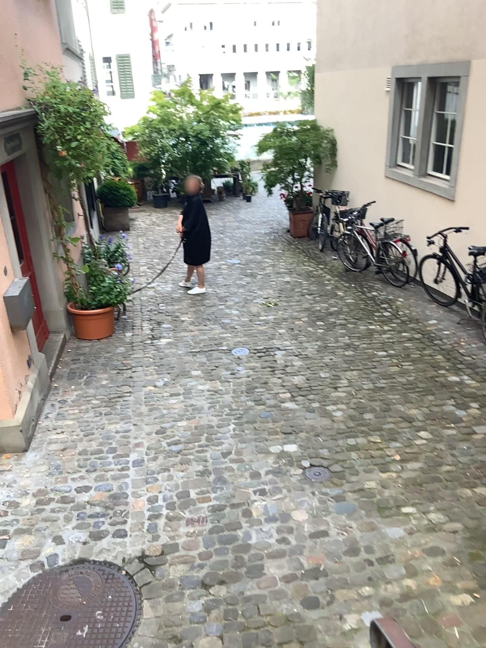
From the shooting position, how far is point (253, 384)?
483 centimetres

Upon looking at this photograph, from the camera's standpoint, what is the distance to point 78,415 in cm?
438

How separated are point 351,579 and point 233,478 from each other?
3.50ft

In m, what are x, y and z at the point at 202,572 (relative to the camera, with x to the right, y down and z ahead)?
(-0.21, 1.36, 2.88)

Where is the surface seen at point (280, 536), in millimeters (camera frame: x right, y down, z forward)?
(223, 1253, 3080)

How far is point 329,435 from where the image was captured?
403 cm

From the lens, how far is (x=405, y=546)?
2.96 meters

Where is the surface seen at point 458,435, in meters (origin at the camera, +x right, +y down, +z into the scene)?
(1.58, 0.87, 3.95)

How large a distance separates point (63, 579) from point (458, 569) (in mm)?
2077

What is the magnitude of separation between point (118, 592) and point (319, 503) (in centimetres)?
126

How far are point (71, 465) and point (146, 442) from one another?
0.55 m

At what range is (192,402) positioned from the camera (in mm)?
4551

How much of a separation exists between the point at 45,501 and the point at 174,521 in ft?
2.83

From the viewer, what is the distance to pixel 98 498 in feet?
11.3

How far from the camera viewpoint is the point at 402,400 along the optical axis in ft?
14.7

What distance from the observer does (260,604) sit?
2.66 m

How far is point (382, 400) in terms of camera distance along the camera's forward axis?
14.8 feet
